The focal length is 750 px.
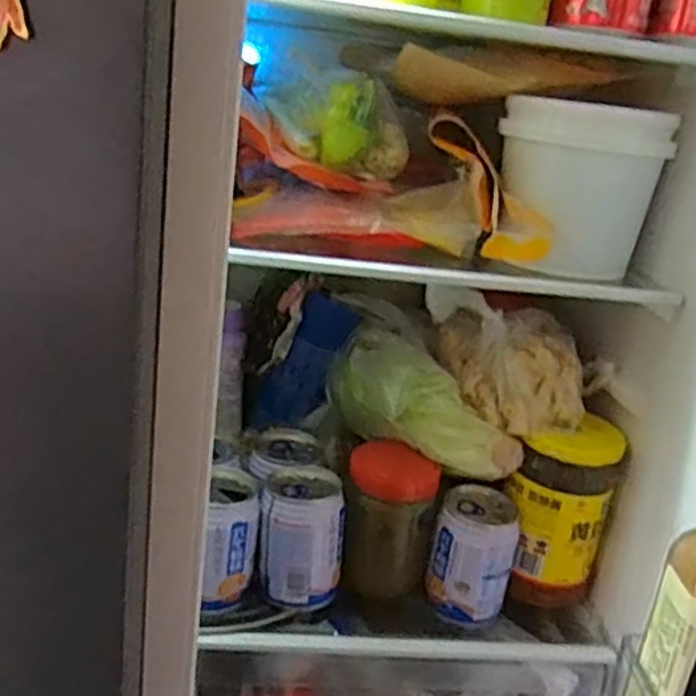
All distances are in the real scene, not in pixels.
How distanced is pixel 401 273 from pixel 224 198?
193 millimetres

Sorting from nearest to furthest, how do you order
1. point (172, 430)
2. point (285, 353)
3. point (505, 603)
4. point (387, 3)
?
point (172, 430)
point (387, 3)
point (505, 603)
point (285, 353)

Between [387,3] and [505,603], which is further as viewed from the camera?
[505,603]

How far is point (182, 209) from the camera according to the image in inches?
13.89

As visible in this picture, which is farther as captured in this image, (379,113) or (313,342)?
(313,342)

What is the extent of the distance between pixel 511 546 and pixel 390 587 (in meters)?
0.101

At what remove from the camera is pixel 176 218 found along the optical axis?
13.91 inches

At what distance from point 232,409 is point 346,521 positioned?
20.7 centimetres

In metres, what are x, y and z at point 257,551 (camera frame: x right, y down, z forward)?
(-0.068, 0.154, 0.567)

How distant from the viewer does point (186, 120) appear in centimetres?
33.9

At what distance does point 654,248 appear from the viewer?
581 millimetres

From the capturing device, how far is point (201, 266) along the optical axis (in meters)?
0.366

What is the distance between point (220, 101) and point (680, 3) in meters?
0.321

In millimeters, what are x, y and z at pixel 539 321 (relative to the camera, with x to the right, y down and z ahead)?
(161, -22, 632)

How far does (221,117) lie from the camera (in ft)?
1.126

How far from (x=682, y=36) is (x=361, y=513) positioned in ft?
1.307

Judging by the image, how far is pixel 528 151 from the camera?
0.569 m

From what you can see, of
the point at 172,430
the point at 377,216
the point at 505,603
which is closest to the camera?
the point at 172,430

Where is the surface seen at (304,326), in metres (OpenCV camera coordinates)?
(-0.043, -0.021, 0.734)

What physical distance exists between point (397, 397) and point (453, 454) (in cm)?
6.3

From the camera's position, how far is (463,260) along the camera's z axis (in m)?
0.568

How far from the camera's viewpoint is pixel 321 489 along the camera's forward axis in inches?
22.61

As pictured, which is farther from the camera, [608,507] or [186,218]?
[608,507]
